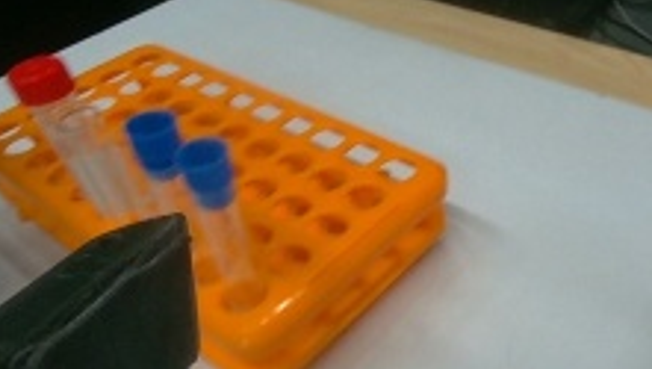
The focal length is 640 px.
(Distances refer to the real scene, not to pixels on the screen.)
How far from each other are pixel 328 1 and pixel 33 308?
577 millimetres

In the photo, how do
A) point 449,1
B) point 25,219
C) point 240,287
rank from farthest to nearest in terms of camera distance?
point 449,1
point 25,219
point 240,287

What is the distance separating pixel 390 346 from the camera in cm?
27.4

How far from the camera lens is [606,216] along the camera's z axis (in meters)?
0.309

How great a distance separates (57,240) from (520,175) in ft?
0.803

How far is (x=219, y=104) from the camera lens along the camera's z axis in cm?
36.1

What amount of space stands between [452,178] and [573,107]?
10.0 cm

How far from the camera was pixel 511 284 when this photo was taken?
286 mm

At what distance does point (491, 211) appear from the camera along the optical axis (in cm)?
32.7

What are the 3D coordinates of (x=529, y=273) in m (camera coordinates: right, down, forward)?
(0.096, 0.042, 0.290)

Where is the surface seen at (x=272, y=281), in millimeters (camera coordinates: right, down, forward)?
(-19, 37, 249)

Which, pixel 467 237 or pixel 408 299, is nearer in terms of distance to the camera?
pixel 408 299

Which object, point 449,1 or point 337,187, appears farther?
point 449,1

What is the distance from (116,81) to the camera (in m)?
0.401

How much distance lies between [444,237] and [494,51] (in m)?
0.232

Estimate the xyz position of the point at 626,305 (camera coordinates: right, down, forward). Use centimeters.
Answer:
(13.3, 5.3, 26.5)

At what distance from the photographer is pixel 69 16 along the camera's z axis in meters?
1.169

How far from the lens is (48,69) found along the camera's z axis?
0.255m

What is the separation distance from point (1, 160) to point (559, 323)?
0.937 ft

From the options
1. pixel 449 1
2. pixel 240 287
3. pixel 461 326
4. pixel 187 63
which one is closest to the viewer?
pixel 240 287

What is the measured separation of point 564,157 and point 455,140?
0.066 m

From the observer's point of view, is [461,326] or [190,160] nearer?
[190,160]

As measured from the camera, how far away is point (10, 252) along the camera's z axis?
371mm
